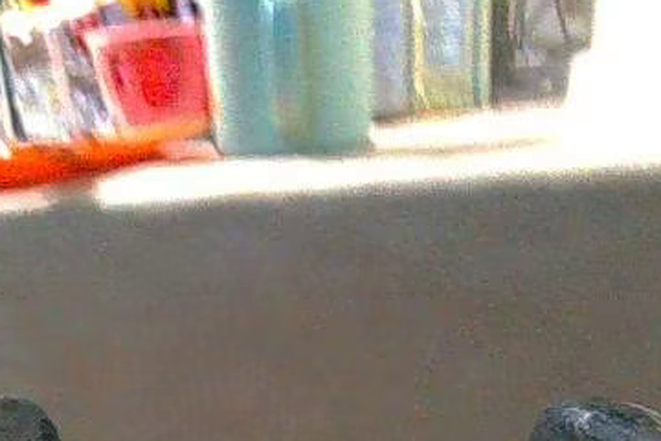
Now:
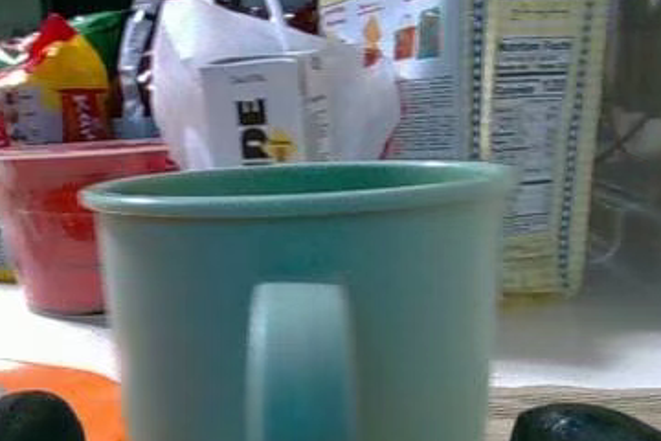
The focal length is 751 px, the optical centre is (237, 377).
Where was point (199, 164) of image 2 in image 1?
hidden
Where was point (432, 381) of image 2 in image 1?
[345, 44]
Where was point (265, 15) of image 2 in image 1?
out of view
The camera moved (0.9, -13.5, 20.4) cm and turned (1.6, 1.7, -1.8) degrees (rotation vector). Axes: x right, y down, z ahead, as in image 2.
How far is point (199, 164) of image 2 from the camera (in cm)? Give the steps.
Same point in image 1: hidden, so can't triangulate
Depth ≈ 33.5 cm
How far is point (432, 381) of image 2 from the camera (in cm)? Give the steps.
Same point in image 1: (345, 44)
Lens distortion: small
Corrected for the turn = (345, 44) rotated by (-1.6, -1.7, 1.8) degrees = (331, 73)
Parallax in y = 73 - 381 = -308 px
Pixels from centre = 73 - 377 = -304 px
Depth = (focal length · move down - pixels from centre · move ahead) / parallax = (751 · (-13.5) - (-304) · 20.4) / (-308) = (-10138.5 - (-6201.6)) / (-308) = -3936.9 / (-308) = 12.8 cm
